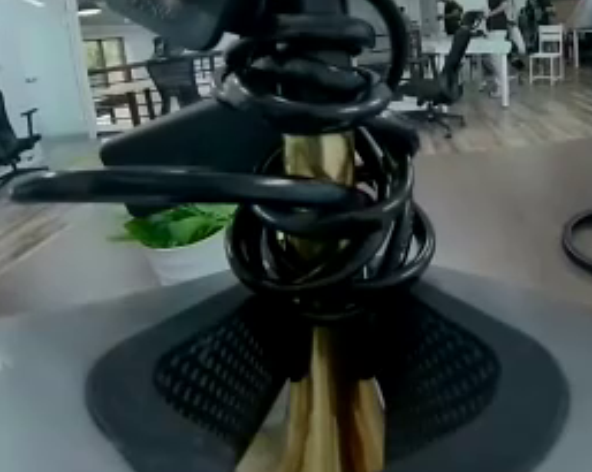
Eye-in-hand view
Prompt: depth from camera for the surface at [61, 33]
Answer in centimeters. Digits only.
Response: 380.4

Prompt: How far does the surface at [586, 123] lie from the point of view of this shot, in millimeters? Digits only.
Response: 2328

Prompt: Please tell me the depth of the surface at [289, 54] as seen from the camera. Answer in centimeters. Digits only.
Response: 7.2

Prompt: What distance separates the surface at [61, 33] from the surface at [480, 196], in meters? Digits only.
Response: 5.449

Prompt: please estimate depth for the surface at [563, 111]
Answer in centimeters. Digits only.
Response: 266.4

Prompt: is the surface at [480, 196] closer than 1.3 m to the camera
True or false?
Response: True.

